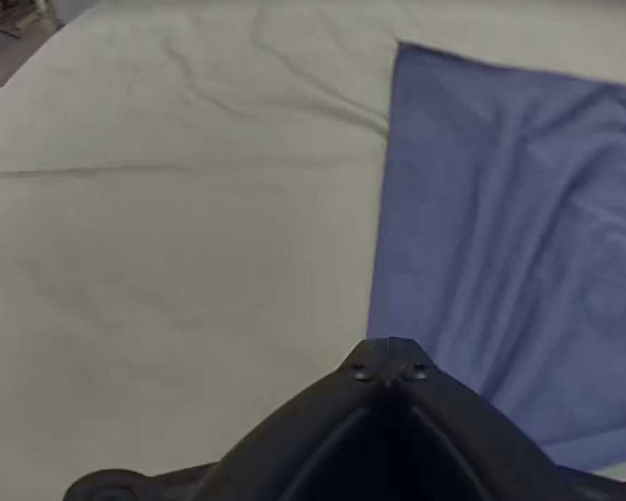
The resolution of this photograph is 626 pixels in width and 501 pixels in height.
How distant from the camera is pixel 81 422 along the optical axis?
24.3 cm

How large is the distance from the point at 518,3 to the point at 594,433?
680mm

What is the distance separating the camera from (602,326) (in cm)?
23.7

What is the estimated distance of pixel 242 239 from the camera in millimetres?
315

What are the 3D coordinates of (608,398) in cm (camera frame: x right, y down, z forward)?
(18.8, 11.1, 20.8)

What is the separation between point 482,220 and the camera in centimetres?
29.9

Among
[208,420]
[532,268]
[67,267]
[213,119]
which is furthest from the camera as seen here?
[213,119]

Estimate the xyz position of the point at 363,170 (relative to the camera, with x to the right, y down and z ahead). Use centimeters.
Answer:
(4.4, -7.0, 34.1)

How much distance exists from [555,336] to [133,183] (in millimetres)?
382

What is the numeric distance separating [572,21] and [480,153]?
1.420 ft

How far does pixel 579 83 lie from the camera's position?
15.27 inches

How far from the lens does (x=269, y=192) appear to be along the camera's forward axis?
0.339 metres

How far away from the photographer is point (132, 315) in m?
0.286

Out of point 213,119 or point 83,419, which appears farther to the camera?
point 213,119

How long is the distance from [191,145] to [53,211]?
160 millimetres

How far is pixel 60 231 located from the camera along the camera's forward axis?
0.339 m

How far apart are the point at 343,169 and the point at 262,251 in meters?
0.105

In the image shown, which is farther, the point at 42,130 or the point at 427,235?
the point at 42,130

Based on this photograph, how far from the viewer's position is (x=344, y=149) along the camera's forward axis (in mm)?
359

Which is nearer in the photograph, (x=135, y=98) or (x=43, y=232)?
(x=43, y=232)

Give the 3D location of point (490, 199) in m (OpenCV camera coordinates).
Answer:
(0.148, -0.040, 0.309)

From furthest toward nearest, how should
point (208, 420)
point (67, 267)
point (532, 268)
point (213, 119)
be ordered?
point (213, 119), point (67, 267), point (532, 268), point (208, 420)

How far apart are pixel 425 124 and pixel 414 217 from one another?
0.118 meters
